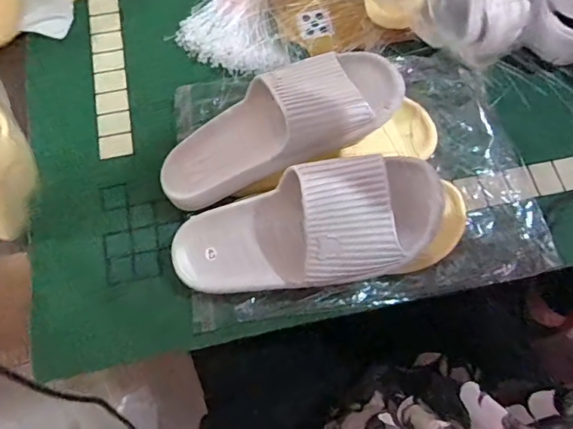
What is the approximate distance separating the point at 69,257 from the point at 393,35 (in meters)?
0.462

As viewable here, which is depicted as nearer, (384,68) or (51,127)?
(384,68)

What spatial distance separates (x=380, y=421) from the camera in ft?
1.349

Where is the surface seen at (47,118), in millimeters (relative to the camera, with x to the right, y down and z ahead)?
(-288, -116, 575)

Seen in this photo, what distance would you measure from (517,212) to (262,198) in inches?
10.81

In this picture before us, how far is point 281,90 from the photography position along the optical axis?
44.9 centimetres

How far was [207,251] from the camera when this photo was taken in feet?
1.599

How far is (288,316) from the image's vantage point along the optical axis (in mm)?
498

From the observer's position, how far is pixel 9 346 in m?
0.535

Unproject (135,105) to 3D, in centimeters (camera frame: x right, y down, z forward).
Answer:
(-18.6, -13.4, 58.5)

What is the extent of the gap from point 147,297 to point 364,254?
23.8cm

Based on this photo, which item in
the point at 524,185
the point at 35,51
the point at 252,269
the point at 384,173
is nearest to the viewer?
the point at 384,173

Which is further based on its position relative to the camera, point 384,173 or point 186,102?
point 186,102

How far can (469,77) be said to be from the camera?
541mm

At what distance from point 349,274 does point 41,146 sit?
390mm

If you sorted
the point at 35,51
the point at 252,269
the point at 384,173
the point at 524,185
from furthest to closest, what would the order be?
the point at 35,51, the point at 524,185, the point at 252,269, the point at 384,173

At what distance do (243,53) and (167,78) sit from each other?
0.332ft

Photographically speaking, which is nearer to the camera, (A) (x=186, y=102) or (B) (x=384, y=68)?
(B) (x=384, y=68)

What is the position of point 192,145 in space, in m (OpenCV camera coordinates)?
(-0.099, -0.073, 0.504)

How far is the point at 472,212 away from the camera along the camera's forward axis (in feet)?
1.714

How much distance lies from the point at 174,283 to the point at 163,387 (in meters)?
0.340

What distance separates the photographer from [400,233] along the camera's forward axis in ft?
1.438

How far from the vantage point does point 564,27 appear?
536 millimetres
